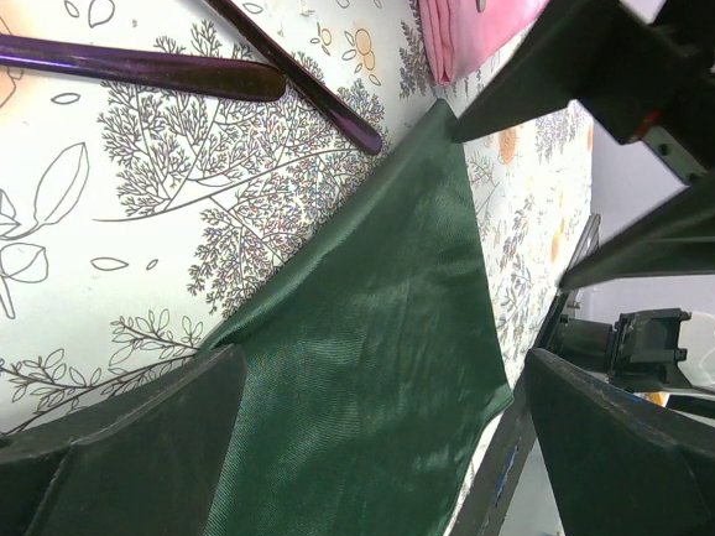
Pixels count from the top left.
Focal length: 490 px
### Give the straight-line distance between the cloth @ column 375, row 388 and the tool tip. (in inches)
3.3 in.

